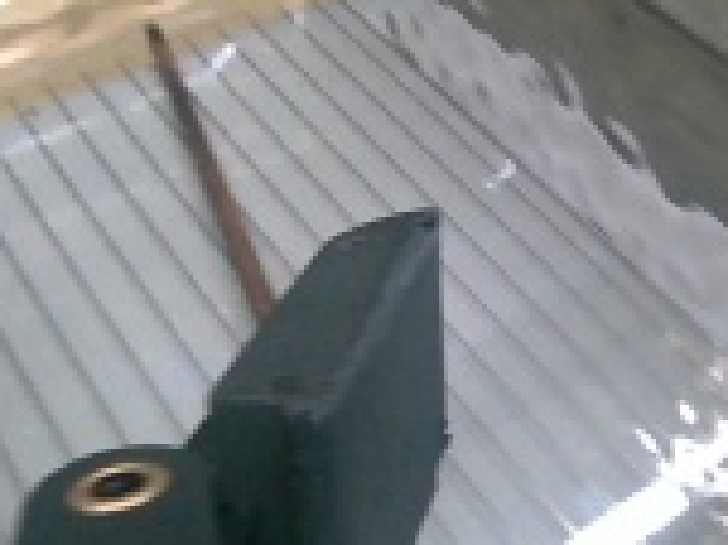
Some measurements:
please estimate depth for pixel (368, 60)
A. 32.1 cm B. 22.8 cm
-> A
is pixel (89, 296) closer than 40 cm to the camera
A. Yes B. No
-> A
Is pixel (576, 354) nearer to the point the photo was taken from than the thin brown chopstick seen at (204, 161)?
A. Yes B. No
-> A
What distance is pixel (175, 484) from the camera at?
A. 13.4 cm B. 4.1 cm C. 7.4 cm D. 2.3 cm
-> C
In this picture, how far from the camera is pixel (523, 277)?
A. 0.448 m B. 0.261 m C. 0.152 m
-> B
